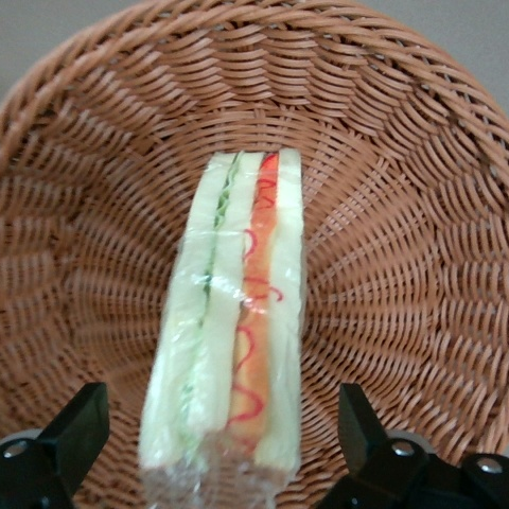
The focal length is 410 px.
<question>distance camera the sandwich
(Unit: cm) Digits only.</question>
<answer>14</answer>
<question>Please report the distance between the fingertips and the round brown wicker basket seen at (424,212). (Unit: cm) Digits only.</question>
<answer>14</answer>
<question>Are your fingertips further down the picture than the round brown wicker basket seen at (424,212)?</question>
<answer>yes</answer>
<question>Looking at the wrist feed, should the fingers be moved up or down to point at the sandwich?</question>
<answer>up</answer>
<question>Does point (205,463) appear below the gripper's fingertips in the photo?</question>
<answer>yes</answer>
